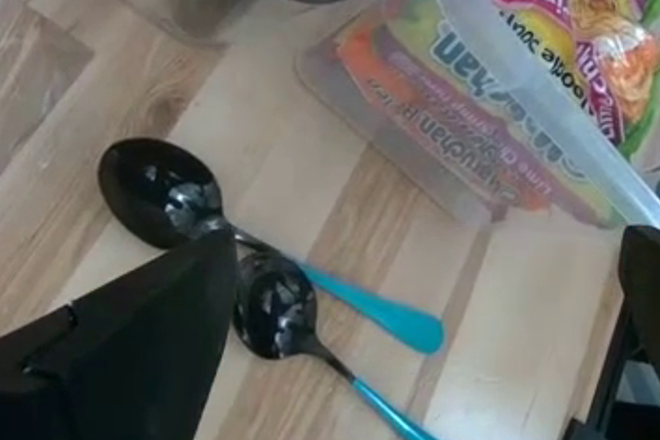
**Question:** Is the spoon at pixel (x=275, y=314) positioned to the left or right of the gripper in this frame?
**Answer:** left

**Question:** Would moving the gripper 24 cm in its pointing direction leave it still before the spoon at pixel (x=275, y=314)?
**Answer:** nope

